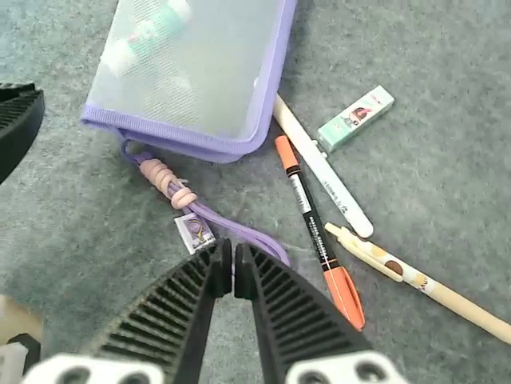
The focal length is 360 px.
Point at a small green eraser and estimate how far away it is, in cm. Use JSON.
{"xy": [371, 106], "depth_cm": 26.9}
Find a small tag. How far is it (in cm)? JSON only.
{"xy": [197, 236], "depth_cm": 25.1}
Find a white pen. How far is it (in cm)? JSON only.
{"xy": [290, 124], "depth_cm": 26.9}
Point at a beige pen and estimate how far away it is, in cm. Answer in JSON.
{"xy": [437, 291], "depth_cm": 23.0}
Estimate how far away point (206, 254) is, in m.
0.12
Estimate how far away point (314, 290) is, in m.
0.10
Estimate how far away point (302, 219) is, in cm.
25.5
